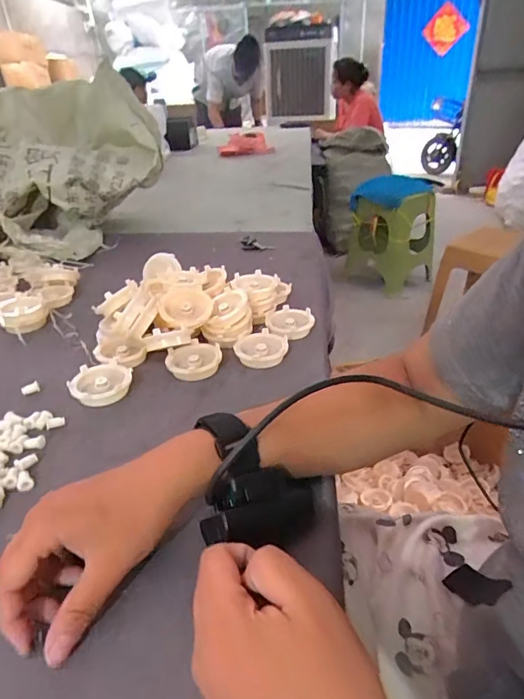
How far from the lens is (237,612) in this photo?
199mm

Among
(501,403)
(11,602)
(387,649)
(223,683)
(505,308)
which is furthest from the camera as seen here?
(387,649)

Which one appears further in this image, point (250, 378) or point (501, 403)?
point (250, 378)

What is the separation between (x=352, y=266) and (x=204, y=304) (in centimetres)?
210.7

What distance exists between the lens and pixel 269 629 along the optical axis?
0.194 m

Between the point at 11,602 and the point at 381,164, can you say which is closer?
the point at 11,602

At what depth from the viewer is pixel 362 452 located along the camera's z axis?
1.133 feet

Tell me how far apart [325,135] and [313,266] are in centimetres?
201.1

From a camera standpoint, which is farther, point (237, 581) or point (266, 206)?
point (266, 206)

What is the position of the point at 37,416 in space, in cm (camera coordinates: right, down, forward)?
(-20.6, 6.1, 42.1)

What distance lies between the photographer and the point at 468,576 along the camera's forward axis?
386mm

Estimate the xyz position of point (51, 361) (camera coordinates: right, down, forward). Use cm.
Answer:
(-23.9, 1.3, 52.1)

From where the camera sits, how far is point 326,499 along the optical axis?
341 mm

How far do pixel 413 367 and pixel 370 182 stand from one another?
192.0 cm

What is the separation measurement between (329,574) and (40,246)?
0.692 m

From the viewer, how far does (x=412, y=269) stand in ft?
7.139

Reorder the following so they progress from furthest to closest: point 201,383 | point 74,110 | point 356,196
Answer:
point 356,196 > point 74,110 > point 201,383

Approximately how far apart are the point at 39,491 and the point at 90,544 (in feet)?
0.429

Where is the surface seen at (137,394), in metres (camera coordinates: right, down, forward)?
(-0.126, 0.046, 0.463)

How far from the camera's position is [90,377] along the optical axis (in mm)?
467

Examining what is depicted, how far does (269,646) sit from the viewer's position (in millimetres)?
190

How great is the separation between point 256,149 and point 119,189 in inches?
41.09

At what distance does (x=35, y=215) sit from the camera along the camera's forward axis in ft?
2.723
